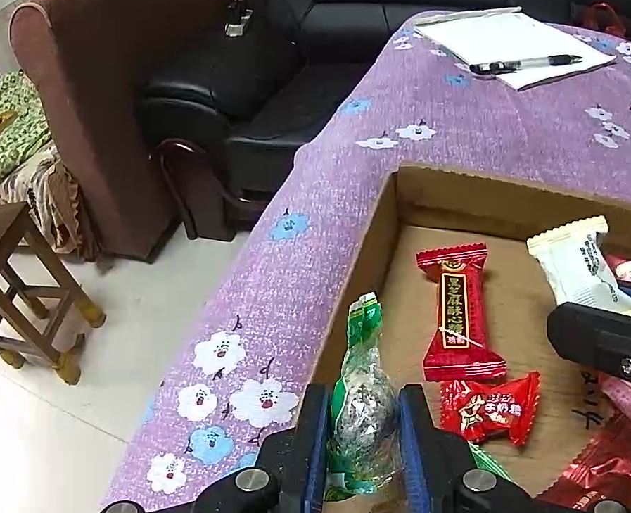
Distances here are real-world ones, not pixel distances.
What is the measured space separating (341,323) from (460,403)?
56 mm

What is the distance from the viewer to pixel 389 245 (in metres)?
0.217

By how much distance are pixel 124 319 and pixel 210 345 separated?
3.850ft

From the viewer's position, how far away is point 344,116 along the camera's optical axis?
329 mm

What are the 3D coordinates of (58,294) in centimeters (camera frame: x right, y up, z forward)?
(-78.1, -10.1, 113.5)

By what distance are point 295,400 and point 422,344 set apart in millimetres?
61

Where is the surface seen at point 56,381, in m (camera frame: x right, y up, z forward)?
(-0.795, -0.359, 1.101)

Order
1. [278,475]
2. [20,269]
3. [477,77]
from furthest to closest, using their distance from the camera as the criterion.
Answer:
[20,269]
[477,77]
[278,475]

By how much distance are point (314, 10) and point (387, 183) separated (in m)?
1.278

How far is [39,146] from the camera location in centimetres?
129.5

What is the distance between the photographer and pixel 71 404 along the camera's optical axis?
104.3 cm

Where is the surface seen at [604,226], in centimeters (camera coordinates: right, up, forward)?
(11.0, 1.3, 13.9)

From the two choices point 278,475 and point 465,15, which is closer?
point 278,475

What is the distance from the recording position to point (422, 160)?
268 mm

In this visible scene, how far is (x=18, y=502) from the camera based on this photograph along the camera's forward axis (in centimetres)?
84.6

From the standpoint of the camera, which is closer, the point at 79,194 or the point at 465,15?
the point at 465,15

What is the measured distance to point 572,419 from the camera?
0.478ft

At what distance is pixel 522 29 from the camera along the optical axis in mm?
434

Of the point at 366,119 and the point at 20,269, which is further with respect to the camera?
the point at 20,269

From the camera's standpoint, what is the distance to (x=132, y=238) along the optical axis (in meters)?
1.259

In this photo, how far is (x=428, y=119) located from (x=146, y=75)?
41.40 inches

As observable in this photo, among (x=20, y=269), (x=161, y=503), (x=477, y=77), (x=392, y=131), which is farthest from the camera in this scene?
(x=20, y=269)

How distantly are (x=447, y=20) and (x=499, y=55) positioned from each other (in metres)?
0.105
